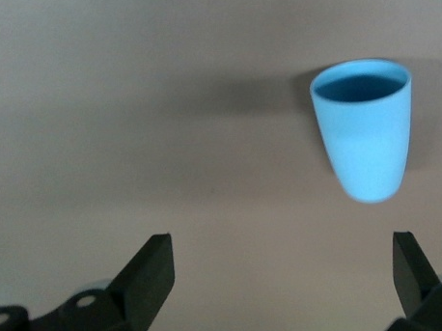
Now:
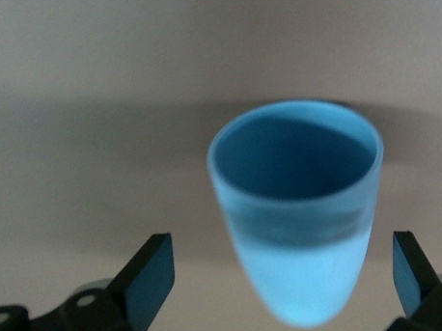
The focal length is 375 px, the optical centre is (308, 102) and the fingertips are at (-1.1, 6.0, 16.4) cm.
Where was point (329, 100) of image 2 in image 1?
[372, 59]
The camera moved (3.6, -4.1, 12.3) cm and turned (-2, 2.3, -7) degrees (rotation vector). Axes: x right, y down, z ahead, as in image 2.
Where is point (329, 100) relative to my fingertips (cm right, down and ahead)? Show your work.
Same point in image 1: (372, 59)
Lens distortion: small
Without the rotation = (372, 59) rotated by (2, -2.3, 7) degrees = (362, 53)
Disparity in y = 53 - 100 = -47 px
Pixels from centre = 53 - 102 = -49 px
Depth = (focal length · move down - pixels from centre · move ahead) / disparity = (375 · (-4.1) - (-49) · 12.3) / (-47) = (-1537.5 - (-602.7)) / (-47) = -934.8 / (-47) = 19.9 cm
Right of the camera = (x - centre x) · depth / focal length = (329 - 308) · 19.9 / 375 = 1.1 cm
Down from the camera = (y - centre y) · depth / focal length = (100 - 102) · 19.9 / 375 = -0.1 cm
From the fingertips = (right, down, depth) - fingertips = (1.1, -0.1, 19.9) - (-1.1, 6.0, 16.4) = (2.2, -6.1, 3.5) cm
If I closed now, would that point be between the fingertips? no
